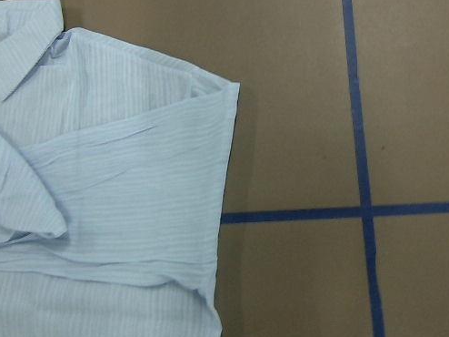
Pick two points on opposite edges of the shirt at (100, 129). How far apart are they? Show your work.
True span ≈ 24.5 cm
Edge pixels: (84, 279), (110, 37)
Span in the image = √((110 - 84)² + (279 - 37)²) = 243 px
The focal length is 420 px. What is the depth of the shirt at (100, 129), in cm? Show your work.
Distance = focal length × true span / span in the image = 420 × 24.5 / 243 = 42.3 cm
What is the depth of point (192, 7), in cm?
45.2
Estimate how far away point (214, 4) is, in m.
0.45
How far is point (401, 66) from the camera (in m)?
0.41
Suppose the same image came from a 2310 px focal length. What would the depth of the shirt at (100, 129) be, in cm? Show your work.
Distance = focal length × true span / span in the image = 2310 × 24.5 / 243 = 232.9 cm
